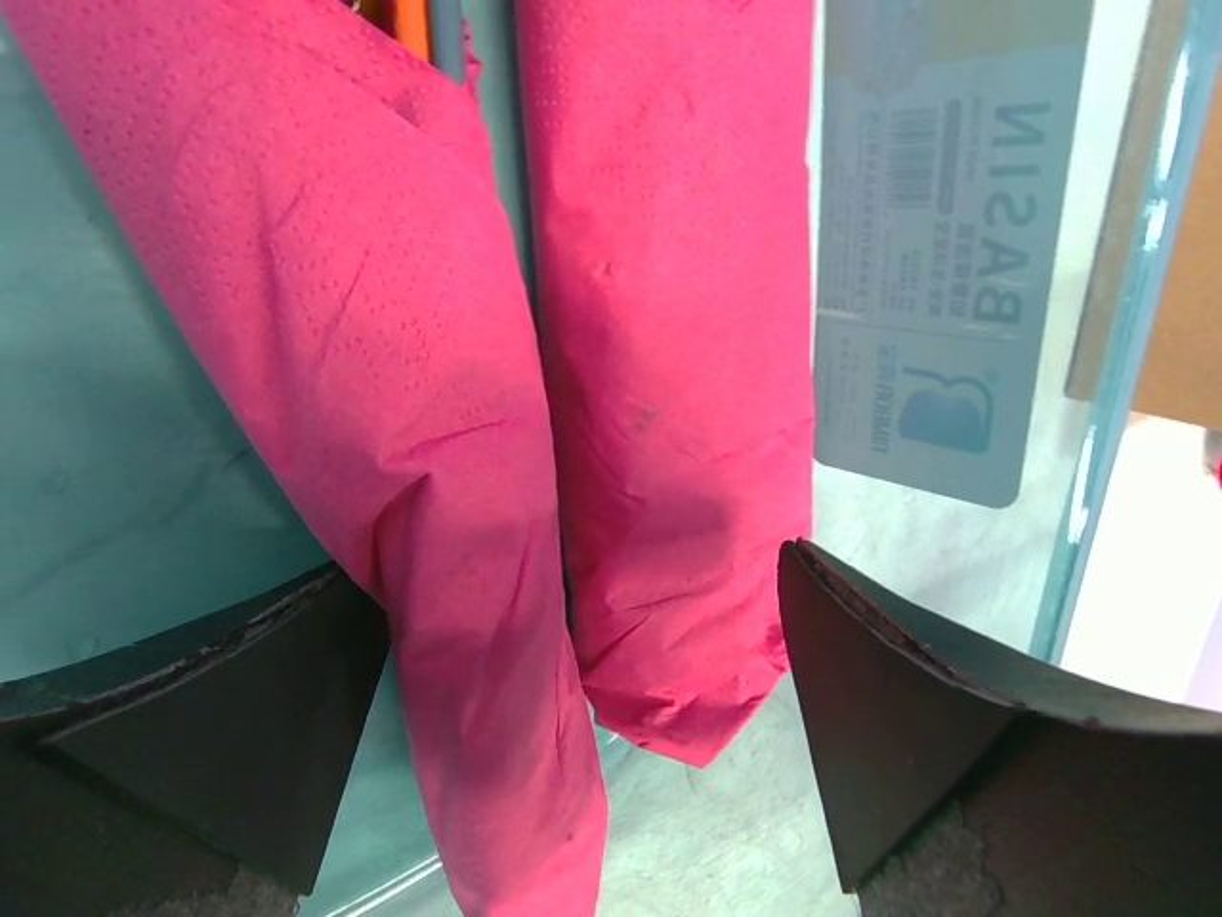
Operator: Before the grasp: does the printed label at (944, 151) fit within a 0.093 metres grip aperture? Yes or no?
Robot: Yes
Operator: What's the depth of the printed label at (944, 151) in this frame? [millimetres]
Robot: 135 millimetres
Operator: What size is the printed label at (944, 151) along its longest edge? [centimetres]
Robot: 8.4 centimetres
